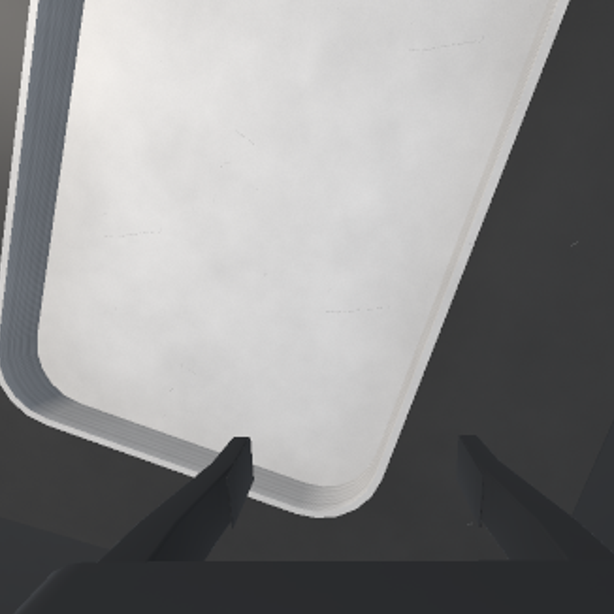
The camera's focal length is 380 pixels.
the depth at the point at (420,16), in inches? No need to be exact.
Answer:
Around 7 in
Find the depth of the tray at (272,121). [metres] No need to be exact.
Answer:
Around 0.20 m
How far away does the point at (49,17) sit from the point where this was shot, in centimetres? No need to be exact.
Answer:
Around 20 cm
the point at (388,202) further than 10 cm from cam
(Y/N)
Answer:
Y
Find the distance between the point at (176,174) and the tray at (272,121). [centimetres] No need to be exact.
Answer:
Around 6 cm
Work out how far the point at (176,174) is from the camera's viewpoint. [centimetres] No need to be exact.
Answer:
Around 21 cm
